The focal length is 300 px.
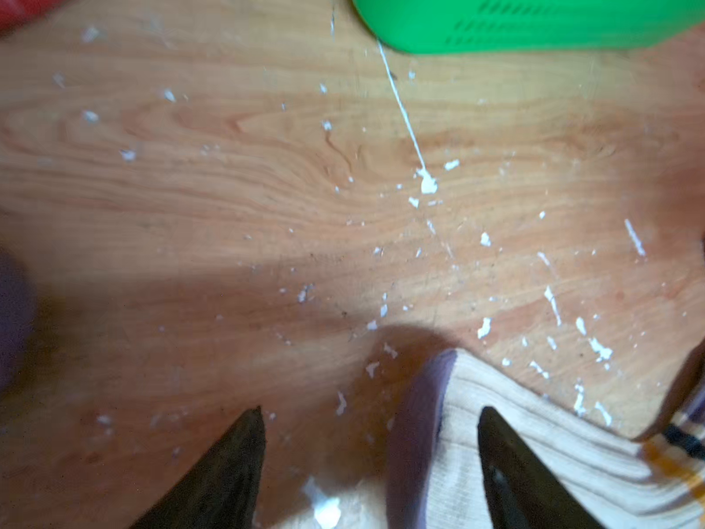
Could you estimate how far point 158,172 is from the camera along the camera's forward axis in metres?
0.116

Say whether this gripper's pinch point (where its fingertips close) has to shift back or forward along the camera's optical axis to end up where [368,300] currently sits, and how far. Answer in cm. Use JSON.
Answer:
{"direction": "forward", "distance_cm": 3.7}

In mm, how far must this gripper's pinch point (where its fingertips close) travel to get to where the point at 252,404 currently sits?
44

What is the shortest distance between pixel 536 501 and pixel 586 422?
13.9 cm

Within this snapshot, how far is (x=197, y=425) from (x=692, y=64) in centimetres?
51.7

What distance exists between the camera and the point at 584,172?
0.653 ft

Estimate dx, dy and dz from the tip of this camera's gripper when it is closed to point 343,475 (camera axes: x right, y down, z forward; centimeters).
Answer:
(-0.8, 2.9, 2.1)

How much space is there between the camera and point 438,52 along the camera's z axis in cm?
16.4

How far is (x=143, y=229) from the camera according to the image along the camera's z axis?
11.1 cm

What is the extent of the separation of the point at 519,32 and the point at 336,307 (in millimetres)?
172

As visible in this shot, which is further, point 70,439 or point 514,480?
point 70,439

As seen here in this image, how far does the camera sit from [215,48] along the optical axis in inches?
5.15

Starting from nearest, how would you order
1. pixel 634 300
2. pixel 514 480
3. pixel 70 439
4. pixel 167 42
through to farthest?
pixel 514 480 → pixel 70 439 → pixel 167 42 → pixel 634 300

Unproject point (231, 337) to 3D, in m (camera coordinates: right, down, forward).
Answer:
(-0.045, 0.025, 0.114)

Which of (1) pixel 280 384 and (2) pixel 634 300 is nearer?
(1) pixel 280 384

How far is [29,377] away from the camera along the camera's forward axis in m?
0.096

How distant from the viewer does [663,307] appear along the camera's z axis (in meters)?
0.202

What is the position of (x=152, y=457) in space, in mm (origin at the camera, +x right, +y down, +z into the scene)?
(-65, 59, 101)

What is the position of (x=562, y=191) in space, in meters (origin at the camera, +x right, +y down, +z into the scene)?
(0.139, -0.045, 0.188)

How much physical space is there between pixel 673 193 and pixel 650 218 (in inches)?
1.95

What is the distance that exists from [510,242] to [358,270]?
0.095 metres

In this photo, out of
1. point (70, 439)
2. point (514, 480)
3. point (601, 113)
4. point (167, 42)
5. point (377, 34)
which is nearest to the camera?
point (514, 480)

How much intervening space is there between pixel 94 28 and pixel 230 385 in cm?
13.8

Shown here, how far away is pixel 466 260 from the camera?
154 mm

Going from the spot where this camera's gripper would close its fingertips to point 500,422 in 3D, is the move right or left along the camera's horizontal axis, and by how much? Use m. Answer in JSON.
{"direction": "right", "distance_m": 0.037}

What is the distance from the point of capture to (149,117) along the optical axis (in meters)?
0.118

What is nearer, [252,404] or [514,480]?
[514,480]
